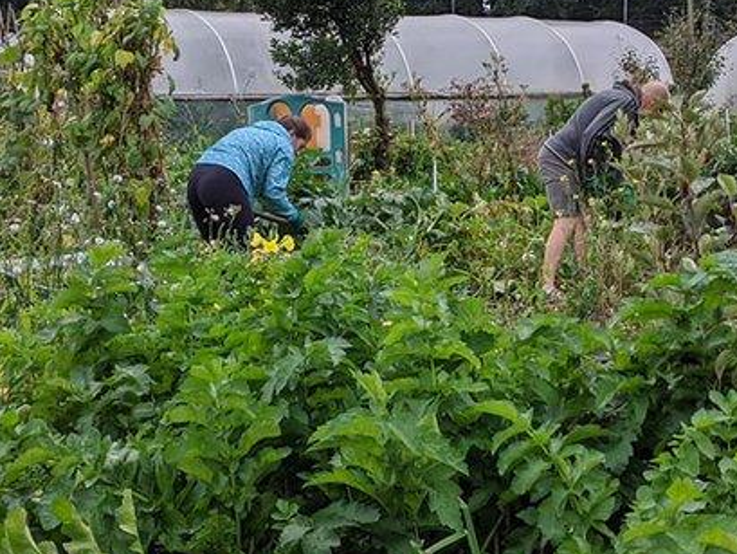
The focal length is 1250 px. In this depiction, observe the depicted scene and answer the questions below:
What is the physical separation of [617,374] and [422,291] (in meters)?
0.51

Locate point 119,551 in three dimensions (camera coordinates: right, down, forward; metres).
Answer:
(-0.49, 0.54, 2.53)

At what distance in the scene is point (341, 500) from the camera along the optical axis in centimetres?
265

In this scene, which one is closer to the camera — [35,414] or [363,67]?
[35,414]

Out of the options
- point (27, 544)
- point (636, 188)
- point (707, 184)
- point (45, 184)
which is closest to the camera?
point (27, 544)

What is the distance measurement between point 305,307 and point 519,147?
25.5 ft

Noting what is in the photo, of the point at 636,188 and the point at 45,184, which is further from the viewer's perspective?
the point at 45,184

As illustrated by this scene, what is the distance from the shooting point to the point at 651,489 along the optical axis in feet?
8.00

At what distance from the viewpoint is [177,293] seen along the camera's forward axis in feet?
10.4

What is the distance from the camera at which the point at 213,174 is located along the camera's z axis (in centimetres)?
658

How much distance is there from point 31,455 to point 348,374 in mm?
699

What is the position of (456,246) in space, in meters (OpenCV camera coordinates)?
(0.51, -0.18, 7.26)

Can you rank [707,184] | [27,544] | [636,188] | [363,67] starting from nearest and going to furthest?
[27,544] → [707,184] → [636,188] → [363,67]

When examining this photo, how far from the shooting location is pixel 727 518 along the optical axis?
2273 mm

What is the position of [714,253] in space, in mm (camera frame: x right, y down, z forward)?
(750, -51, 2709)

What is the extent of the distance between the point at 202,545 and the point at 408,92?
1375 centimetres

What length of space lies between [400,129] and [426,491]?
1061 cm

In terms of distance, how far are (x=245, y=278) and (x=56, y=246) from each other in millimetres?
3474

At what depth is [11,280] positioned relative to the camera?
20.6 feet

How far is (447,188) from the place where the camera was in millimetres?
9898

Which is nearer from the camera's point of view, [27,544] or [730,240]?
[27,544]

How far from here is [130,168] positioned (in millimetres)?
6702

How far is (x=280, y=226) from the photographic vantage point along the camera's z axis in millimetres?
7402
